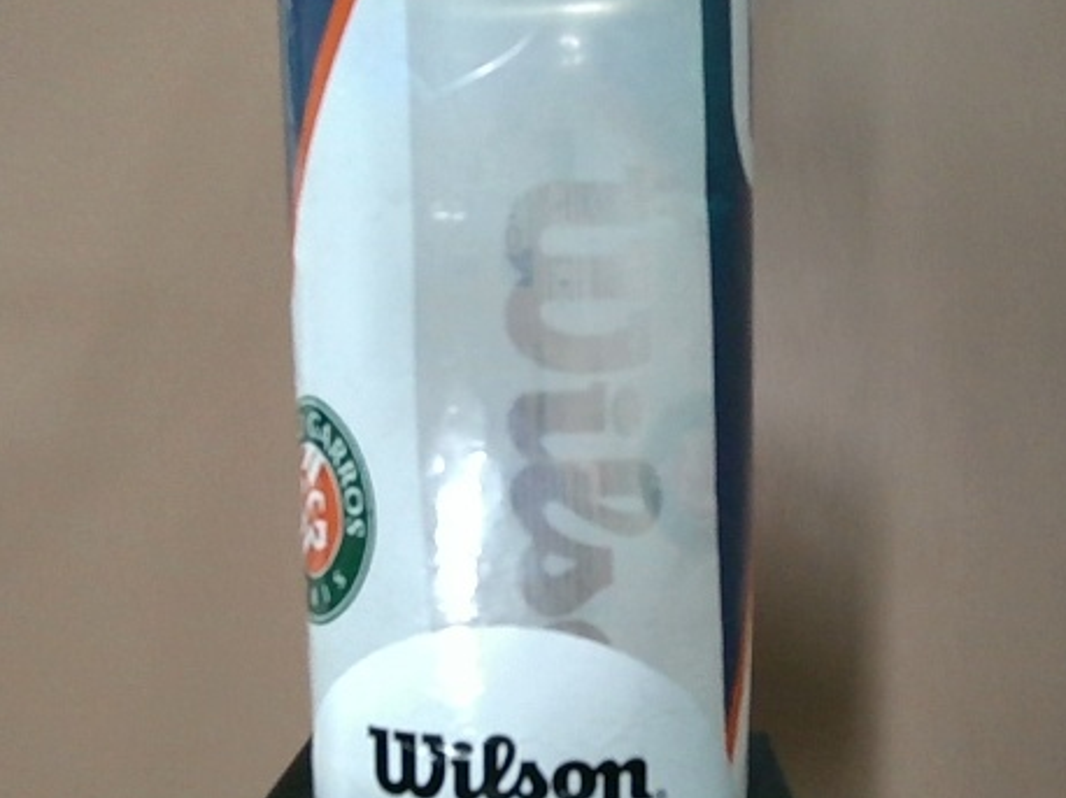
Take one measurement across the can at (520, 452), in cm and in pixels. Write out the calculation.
Real size ≈ 5.8 cm
Edges: (301, 455), (748, 450)
Apparent size = √((748 − 301)² + (455 − 450)²) = 447 px
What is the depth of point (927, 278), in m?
0.285
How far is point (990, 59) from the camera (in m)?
0.308
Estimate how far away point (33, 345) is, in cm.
36.9
